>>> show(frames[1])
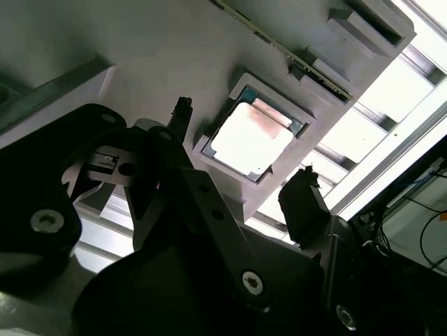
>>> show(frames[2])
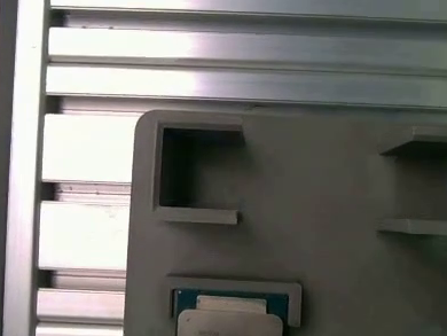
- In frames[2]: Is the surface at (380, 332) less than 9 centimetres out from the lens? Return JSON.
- {"result": false}
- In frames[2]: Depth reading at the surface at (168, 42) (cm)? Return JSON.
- {"result_cm": 21.4}
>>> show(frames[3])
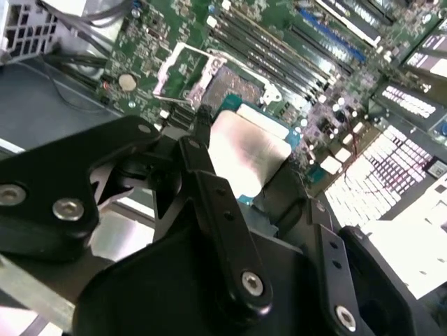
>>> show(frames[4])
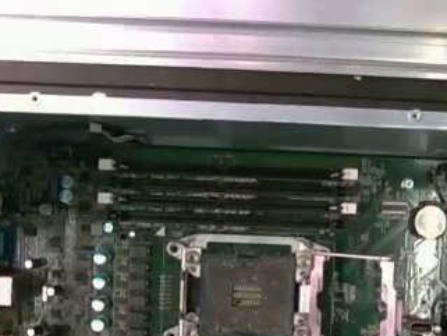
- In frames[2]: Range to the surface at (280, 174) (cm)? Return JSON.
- {"result_cm": 19.9}
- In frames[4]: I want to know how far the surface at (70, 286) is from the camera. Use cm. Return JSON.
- {"result_cm": 34.8}
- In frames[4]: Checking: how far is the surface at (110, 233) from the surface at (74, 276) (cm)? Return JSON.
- {"result_cm": 3.6}
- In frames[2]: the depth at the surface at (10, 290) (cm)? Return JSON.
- {"result_cm": 20.6}
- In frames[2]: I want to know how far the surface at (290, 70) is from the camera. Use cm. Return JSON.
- {"result_cm": 21.0}
